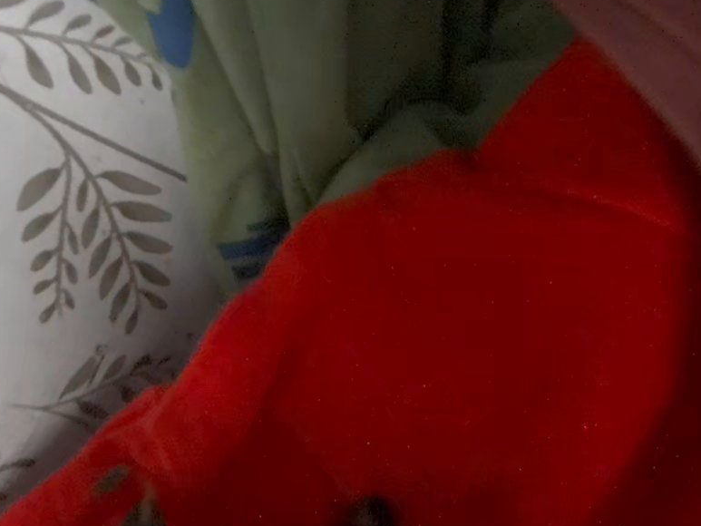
(1) I need to know which is nearer the camera, point (x=391, y=98) or point (x=375, y=502). Return JSON.
Solution: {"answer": "point (x=375, y=502)"}
(2) Work out how far point (x=509, y=62) is from the camera's viewpoint. (Unit: mm) No need to be exact. Return JSON.
Solution: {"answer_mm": 120}
(3) From the camera, how far is point (x=180, y=178) in mm? No need to be exact. Return JSON.
Solution: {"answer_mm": 126}
(4) Between point (x=509, y=62) and point (x=337, y=107), what's the distance in mm? No need to be exact. Return JSON.
Solution: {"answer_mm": 38}
(5) Can you estimate how far point (x=391, y=98) is from point (x=180, y=178) in mm? No need to be exact. Return JSON.
Solution: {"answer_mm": 47}
(6) What is the distance between the camera and point (x=94, y=139) in mm? No need to be exact. Return JSON.
Solution: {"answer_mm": 112}
(7) At what distance from the camera does point (x=337, y=107) appear in mm? No need to be exact. Return JSON.
Solution: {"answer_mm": 103}
